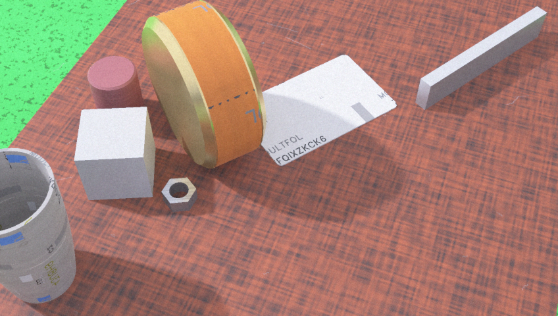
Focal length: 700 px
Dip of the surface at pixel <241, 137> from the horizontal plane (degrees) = 89 degrees
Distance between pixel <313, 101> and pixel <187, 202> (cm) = 10.5 centimetres
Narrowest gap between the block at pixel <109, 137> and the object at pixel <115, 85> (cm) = 1.5 centimetres
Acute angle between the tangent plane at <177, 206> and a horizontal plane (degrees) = 90 degrees
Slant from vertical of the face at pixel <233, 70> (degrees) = 48 degrees
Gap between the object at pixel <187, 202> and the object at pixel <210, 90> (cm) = 0.9 centimetres
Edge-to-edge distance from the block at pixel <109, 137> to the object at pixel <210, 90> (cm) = 1.2 centimetres
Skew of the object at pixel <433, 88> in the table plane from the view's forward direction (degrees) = 51 degrees
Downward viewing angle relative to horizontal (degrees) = 52 degrees
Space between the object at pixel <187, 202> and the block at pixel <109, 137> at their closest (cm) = 0.7 centimetres
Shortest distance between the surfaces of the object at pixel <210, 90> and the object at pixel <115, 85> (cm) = 0.6 centimetres
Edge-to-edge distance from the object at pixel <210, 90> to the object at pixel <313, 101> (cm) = 0.6 centimetres
